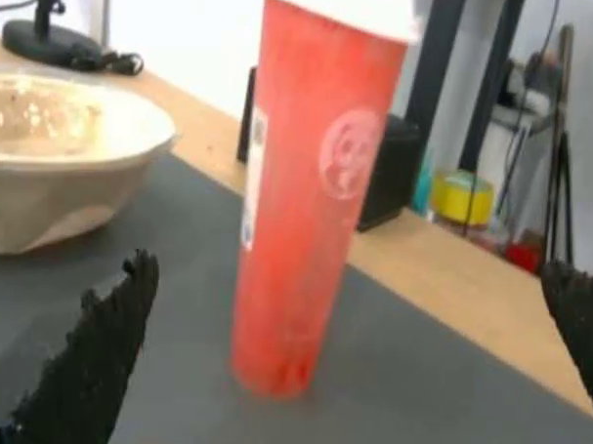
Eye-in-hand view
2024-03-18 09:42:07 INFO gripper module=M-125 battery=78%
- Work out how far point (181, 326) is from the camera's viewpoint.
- 35.6 centimeters
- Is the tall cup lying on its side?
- No, it's standing up.
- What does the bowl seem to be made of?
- The bowl seems to be made of paper pulp or a similar disposable material.
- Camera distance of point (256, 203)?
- 26.8 centimeters
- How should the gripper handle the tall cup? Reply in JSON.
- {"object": "tall cup", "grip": "gentle, around the sides", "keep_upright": true, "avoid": "squeezing hard"}
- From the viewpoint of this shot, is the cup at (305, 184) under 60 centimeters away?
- yes
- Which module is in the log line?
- The log line gives the module as M-125.
